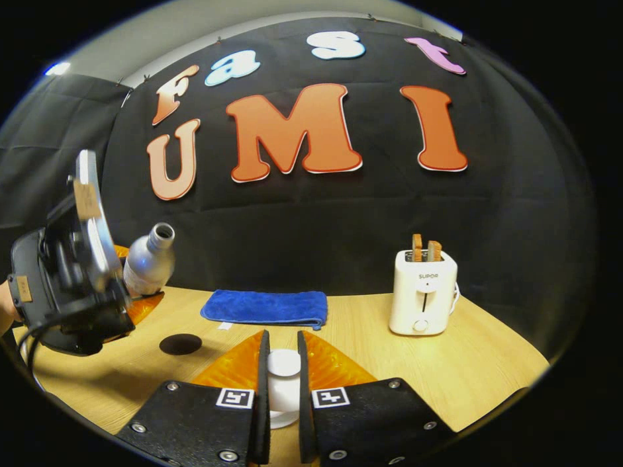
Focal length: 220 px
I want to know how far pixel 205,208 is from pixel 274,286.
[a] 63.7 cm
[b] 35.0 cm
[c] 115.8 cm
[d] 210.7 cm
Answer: b
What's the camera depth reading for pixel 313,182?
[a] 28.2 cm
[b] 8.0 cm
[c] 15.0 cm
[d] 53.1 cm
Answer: d
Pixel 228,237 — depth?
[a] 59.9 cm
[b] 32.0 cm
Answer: a
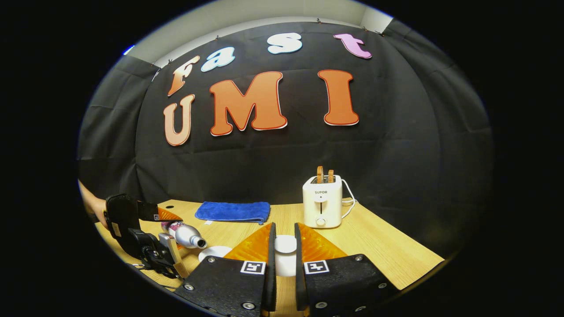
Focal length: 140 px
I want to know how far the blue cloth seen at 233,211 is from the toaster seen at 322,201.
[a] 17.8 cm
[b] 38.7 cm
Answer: b
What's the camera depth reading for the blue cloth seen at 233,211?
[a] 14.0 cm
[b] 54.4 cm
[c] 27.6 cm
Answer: b
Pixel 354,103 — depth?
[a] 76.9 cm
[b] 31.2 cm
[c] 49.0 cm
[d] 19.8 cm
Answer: c
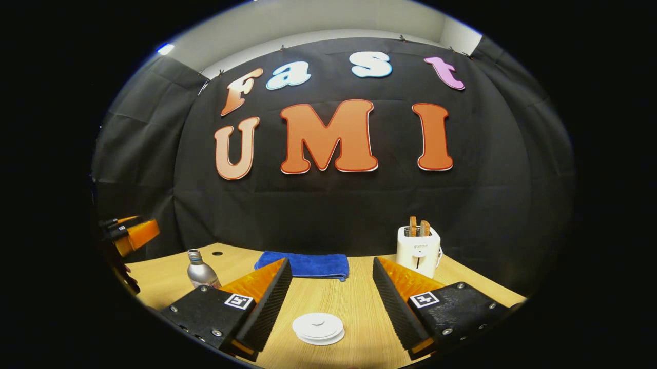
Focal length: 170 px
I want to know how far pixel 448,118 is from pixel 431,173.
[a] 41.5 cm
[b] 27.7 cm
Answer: b
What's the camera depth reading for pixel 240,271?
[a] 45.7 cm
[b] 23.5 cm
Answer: a
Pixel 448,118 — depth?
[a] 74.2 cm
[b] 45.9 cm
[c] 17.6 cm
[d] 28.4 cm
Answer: b
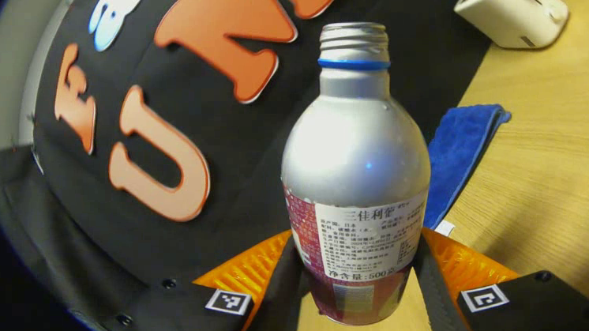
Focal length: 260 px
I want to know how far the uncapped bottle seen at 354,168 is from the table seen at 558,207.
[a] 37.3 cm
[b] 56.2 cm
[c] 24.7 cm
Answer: c
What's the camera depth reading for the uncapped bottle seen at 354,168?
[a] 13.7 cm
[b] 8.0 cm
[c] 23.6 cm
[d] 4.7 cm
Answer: b
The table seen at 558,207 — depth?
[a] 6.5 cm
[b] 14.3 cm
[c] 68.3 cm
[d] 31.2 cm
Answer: b
